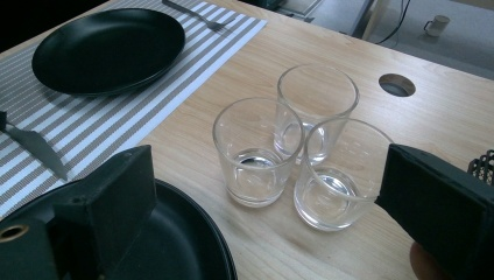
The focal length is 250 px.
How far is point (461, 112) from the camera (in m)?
0.33
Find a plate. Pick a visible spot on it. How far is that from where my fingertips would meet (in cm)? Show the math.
Where the fingertips would meet: pixel (266, 154), depth: about 11.2 cm
Plate: pixel (113, 49), depth: about 39.6 cm
Forward = object depth - fingertip depth = 39.6 - 11.2 = 28.4 cm
Right of the fingertips: about -21.7 cm
Down from the fingertips: about -14.9 cm
Total distance = sqrt(forward^2 + right^2 + down^2) = sqrt(28.4^2 + (-21.7)^2 + (-14.9)^2) = 38.7 cm
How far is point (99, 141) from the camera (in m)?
0.30
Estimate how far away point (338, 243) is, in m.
0.23
